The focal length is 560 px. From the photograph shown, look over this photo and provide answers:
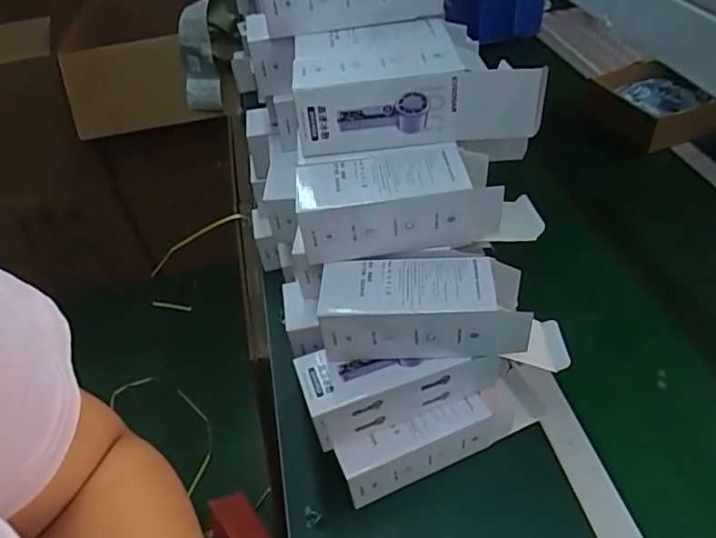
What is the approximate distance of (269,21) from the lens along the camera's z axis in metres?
0.625

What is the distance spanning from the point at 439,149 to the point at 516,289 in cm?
16.0

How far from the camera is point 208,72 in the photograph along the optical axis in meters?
1.380

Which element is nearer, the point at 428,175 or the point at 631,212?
the point at 428,175

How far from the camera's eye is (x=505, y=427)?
62.8 cm

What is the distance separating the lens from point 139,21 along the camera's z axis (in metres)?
1.370

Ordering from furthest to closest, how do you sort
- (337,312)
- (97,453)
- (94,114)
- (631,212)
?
(94,114), (631,212), (337,312), (97,453)

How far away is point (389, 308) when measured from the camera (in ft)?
1.639

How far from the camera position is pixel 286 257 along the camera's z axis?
0.760m

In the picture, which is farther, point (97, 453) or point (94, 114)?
point (94, 114)

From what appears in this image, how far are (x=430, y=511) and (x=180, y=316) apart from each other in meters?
0.693

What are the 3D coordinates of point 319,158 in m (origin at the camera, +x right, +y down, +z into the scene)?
(-0.038, -0.110, 0.554)

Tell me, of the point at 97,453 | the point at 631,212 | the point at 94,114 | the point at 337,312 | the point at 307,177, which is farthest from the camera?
the point at 94,114

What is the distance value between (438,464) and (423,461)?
25 mm

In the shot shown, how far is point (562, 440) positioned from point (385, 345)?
0.244 m

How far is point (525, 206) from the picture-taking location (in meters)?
0.593

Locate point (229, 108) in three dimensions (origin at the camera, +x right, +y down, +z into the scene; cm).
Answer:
(-32.0, -39.9, 138.3)

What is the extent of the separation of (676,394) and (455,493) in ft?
0.925

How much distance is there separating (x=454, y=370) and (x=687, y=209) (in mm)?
567

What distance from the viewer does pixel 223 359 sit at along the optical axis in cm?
113.2

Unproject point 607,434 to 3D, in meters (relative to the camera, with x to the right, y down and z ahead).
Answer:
(0.287, 0.191, 0.640)

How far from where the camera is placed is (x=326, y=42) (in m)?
0.616

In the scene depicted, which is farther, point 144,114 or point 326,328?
point 144,114
